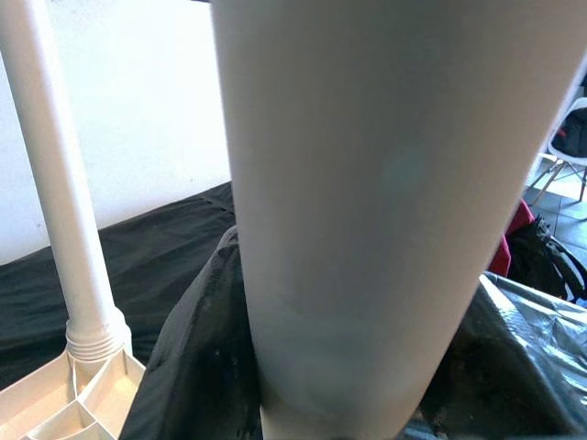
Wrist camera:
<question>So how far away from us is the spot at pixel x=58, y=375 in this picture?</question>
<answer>Its depth is about 38.5 centimeters.</answer>
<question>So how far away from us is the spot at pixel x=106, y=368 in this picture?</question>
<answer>Its depth is about 38.1 centimeters.</answer>
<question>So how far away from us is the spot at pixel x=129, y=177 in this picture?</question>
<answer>Its depth is about 72.8 centimeters.</answer>
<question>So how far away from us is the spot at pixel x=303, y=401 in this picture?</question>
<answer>Its depth is about 6.2 centimeters.</answer>
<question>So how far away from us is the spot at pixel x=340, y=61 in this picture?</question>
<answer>Its depth is about 4.2 centimeters.</answer>
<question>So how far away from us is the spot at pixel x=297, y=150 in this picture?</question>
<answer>Its depth is about 4.9 centimeters.</answer>
